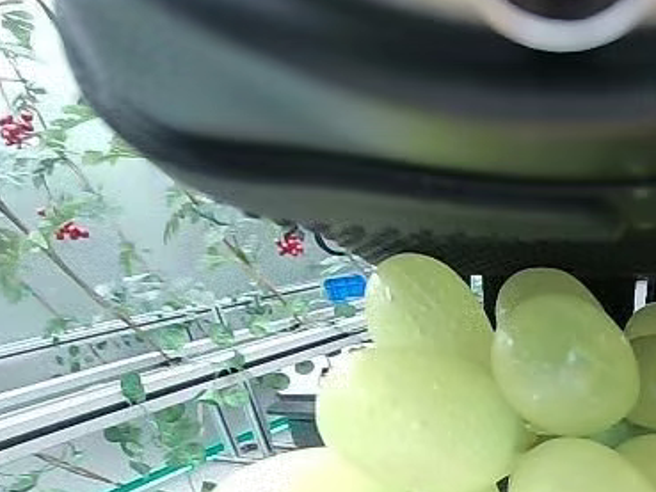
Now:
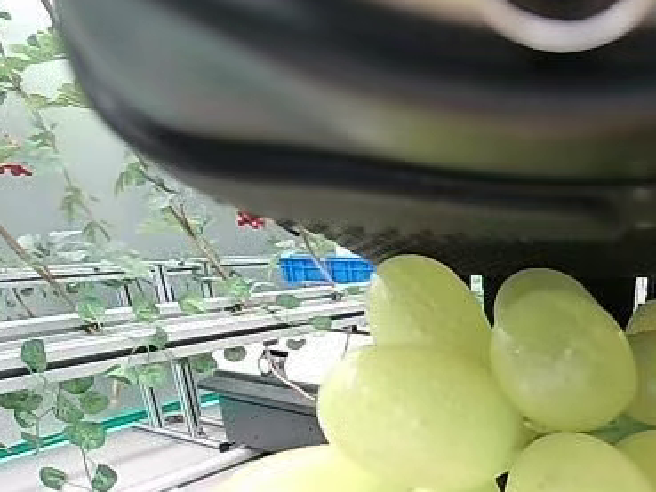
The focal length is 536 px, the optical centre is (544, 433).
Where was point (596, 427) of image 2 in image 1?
moved
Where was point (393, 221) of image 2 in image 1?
on the gripper
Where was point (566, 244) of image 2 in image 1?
on the gripper
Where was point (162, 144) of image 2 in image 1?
on the gripper
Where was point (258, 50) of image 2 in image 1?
on the gripper
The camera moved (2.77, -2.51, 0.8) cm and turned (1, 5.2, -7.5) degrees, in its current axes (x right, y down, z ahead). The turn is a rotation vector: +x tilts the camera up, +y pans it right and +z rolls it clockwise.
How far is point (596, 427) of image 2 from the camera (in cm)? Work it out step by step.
In image 1: it moved, so can't triangulate
Depth by eye ≈ 8.8 cm
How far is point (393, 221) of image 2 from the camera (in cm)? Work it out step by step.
In image 1: it moves with the camera, so can't triangulate
Depth by eye ≈ 6.5 cm
